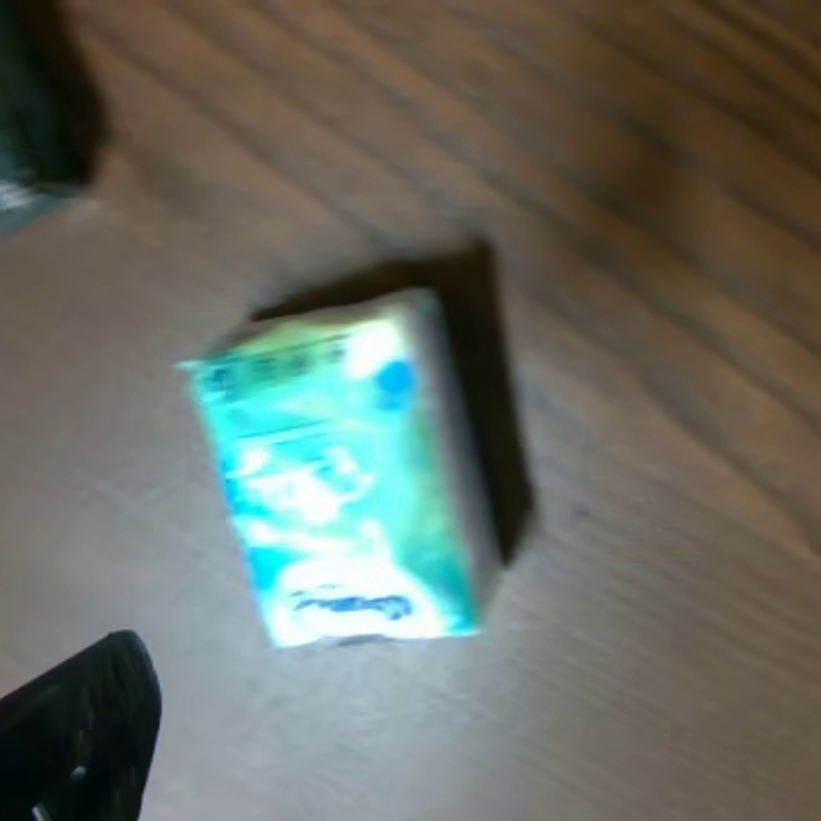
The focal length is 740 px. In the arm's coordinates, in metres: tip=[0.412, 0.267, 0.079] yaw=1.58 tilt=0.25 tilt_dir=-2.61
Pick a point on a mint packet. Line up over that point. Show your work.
Mint packet: at (327, 400)
Where the gripper would land: (556, 480)
Offset right in the picture ≈ -0.041 m
Offset up in the picture ≈ 0.025 m
Picture right, in the arm's axes = (cos(yaw), sin(yaw)) = (cos(1.58), sin(1.58)) = (-0.009, 1.000)
Picture up, in the arm's axes = (-sin(yaw), cos(yaw)) = (-1.000, -0.009)
Move = offset right · picture right + offset up · picture up = -0.041 · (-0.009, 1.000) + 0.025 · (-1.000, -0.009) = (-0.025, -0.041) m
Target = tip + move = (0.412, 0.267) + (-0.025, -0.041) = (0.387, 0.226) m
Distance to move = √((-0.025)² + (-0.041)²) = 0.048 m
Lined up before the move (within 0.02 m)? 0.048 ≥ 0.02, so no
